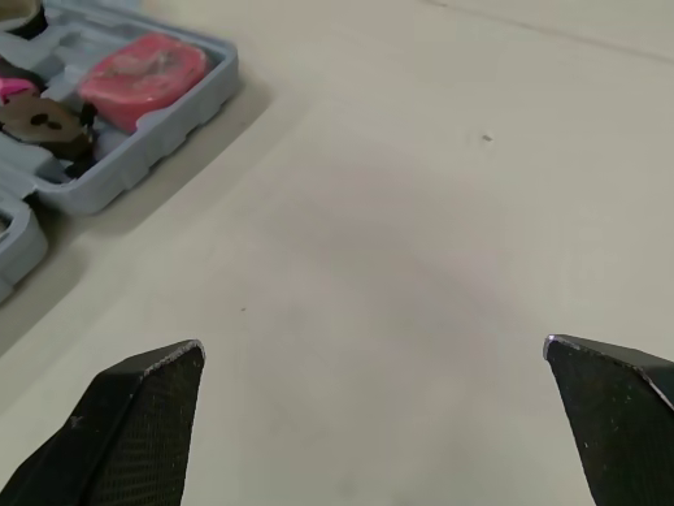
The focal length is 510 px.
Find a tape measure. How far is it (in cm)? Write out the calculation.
Pixel: (146, 73)
Edges: (96, 110), (190, 44)
Span in pixels = √((190 − 96)² + (110 − 44)²) = 115 px
True span ≈ 5.6 cm
Distance = focal length × true span / span in pixels = 510 × 5.6 / 115 = 24.8 cm
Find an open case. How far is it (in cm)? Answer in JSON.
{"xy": [138, 145], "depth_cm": 21.6}
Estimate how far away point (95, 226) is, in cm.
21.3
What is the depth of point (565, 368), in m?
0.10
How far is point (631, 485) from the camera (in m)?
0.07
